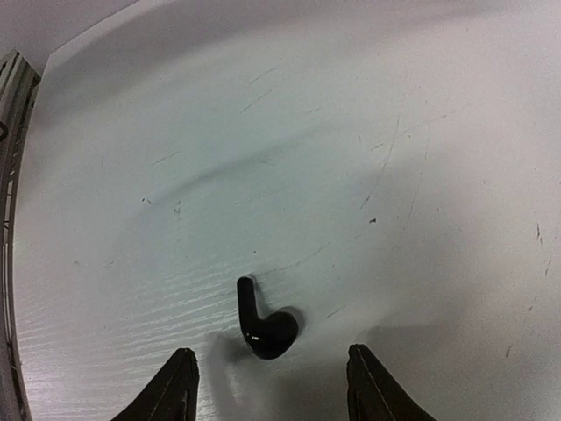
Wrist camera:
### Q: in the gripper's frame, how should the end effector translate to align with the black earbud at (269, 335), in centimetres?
0.1 centimeters left; 0.6 centimeters up

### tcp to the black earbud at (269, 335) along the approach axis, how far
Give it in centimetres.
0.8 centimeters

